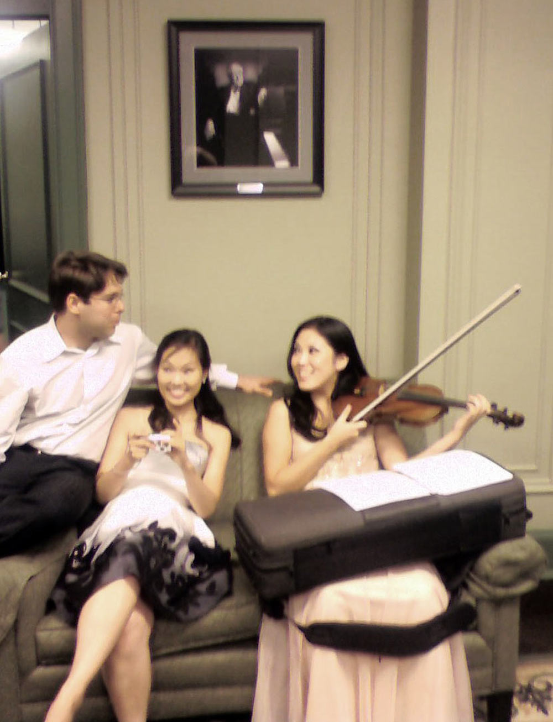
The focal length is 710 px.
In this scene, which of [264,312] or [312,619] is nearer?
[312,619]

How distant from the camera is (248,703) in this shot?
1791mm

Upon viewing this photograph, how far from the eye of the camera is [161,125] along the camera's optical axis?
254 centimetres

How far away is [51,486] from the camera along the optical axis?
186 cm

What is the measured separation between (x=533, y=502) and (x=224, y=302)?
1.41 m

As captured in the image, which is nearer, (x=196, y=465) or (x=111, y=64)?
(x=196, y=465)

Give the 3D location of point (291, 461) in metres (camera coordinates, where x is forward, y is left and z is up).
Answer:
(2.06, -0.04, -0.29)

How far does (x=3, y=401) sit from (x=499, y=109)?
190cm

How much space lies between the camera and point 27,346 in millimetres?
2008

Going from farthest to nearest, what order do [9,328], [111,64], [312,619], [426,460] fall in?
[9,328]
[111,64]
[426,460]
[312,619]

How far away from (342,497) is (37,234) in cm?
181

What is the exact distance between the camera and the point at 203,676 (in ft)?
5.76

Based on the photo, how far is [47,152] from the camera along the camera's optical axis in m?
2.59

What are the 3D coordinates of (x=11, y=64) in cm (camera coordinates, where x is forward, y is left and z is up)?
(296, 111, 124)

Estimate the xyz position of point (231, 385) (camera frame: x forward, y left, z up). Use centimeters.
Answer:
(229, 15, -8)

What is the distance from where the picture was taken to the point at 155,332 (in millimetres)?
2633

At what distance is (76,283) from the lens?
2000mm

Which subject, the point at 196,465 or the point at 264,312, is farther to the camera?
the point at 264,312

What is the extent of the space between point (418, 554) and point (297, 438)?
552 mm

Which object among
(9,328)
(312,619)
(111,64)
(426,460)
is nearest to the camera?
(312,619)

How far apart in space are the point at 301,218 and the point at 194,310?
53cm

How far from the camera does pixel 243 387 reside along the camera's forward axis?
7.52ft

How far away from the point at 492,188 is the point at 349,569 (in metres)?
1.55
